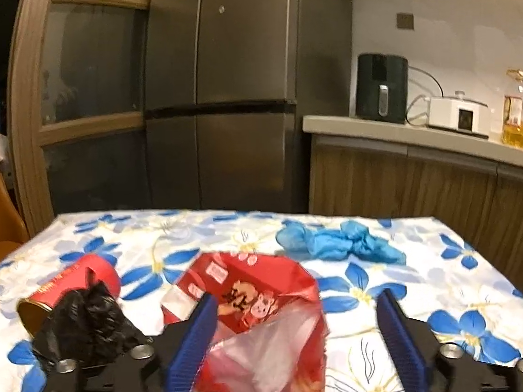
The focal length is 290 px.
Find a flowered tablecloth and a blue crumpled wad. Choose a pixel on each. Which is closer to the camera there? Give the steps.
Flowered tablecloth: pixel (464, 282), depth ≈ 30.4 cm
Blue crumpled wad: pixel (338, 242), depth ≈ 33.5 cm
Compare the depths: 30.4 < 33.5
Closer: flowered tablecloth
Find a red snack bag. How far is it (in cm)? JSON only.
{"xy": [264, 347], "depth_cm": 9.9}
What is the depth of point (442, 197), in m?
0.796
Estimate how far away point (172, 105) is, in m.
0.960
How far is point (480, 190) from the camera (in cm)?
73.5
